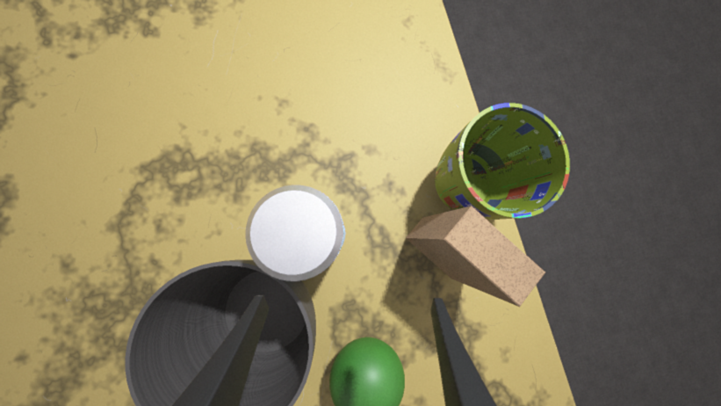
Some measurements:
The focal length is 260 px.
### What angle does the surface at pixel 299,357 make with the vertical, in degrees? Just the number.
10

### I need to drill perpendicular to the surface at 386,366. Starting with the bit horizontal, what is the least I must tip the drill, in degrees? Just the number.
41

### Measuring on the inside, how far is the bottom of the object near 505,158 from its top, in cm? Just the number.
9

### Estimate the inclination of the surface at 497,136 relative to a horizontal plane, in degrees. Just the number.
83

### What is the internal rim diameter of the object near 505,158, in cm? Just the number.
8

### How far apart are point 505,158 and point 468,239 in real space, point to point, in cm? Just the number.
14

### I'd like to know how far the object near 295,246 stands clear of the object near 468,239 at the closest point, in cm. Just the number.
6

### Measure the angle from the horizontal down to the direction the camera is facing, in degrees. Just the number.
82

